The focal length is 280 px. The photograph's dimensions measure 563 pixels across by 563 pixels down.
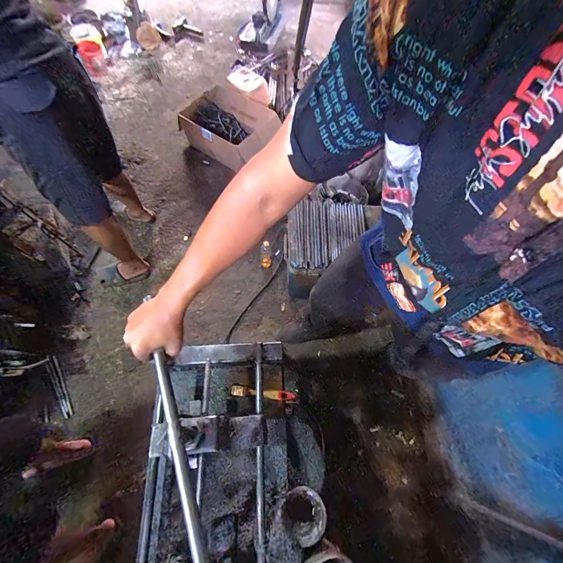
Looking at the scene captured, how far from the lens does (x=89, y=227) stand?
148.5 cm

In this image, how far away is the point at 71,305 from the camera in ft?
4.547

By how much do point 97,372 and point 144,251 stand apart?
2.069 ft

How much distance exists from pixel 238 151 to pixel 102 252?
3.180ft

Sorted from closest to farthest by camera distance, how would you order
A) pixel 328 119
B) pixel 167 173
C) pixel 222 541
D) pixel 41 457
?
1. pixel 328 119
2. pixel 222 541
3. pixel 41 457
4. pixel 167 173

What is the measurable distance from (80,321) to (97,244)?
41.5 centimetres

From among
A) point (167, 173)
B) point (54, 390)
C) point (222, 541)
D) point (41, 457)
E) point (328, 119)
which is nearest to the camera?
point (328, 119)

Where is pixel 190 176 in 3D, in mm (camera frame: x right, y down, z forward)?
(-590, -682, 1836)

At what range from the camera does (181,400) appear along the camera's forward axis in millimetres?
646

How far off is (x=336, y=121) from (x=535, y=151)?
0.154 meters

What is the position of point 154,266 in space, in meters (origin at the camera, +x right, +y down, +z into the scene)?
(-0.670, -0.080, 1.499)

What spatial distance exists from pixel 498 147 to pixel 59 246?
1736 millimetres

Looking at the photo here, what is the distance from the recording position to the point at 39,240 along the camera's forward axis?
1.334 metres

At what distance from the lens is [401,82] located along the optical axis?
22.0cm

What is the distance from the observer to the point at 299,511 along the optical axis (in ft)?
1.852

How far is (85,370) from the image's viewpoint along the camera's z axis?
1.310 meters

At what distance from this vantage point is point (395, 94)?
22.9 centimetres

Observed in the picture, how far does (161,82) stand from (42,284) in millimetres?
1741

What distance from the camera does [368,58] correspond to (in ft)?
0.728

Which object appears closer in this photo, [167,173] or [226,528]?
[226,528]

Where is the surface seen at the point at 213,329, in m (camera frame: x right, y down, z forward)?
(-0.321, 0.228, 1.340)

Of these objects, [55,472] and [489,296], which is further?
[55,472]

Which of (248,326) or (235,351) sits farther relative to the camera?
(248,326)
